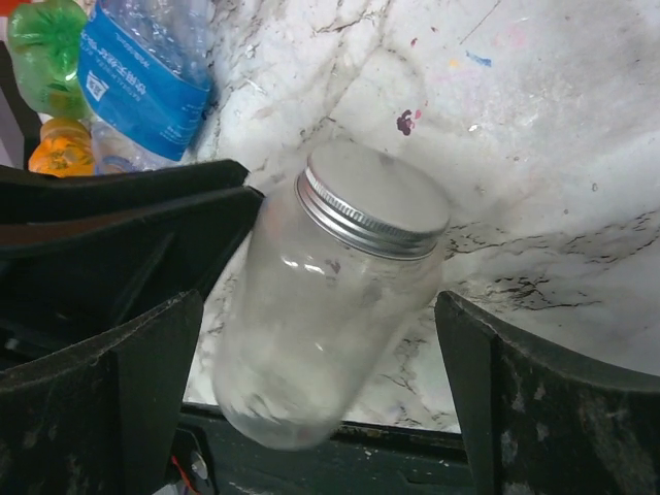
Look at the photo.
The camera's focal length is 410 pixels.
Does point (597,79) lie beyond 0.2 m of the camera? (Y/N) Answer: N
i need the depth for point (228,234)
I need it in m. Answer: 0.158 m
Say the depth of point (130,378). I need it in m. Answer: 0.099 m
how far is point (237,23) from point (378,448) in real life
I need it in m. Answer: 0.249 m
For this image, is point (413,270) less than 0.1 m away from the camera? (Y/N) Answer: N
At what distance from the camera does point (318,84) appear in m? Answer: 0.191 m
